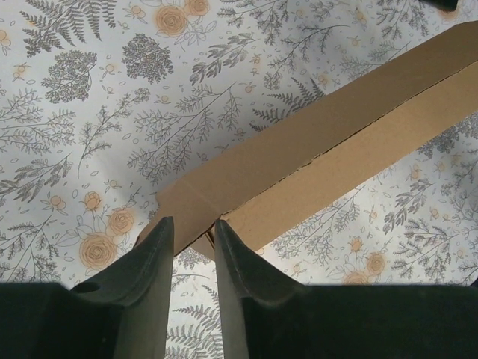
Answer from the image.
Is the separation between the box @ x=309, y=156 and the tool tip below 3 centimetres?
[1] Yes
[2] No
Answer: [2]
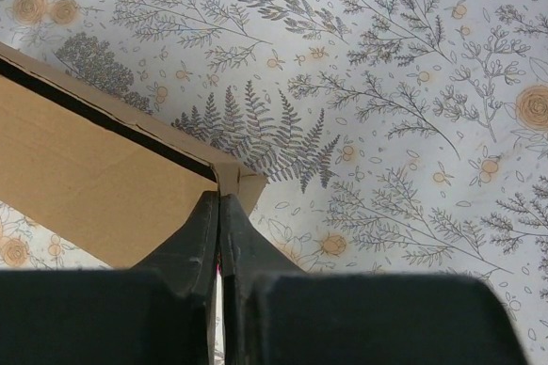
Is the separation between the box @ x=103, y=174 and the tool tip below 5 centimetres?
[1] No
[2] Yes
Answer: [1]
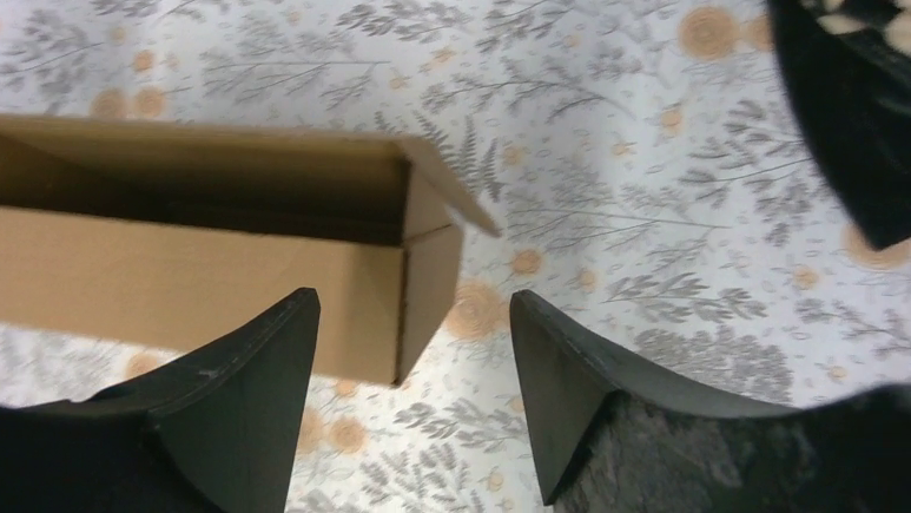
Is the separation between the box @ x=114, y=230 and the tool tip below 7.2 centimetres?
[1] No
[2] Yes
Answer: [1]
